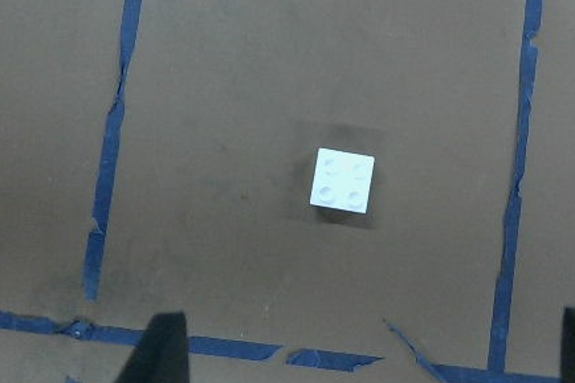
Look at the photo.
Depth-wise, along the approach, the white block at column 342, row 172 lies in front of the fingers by 7 in.
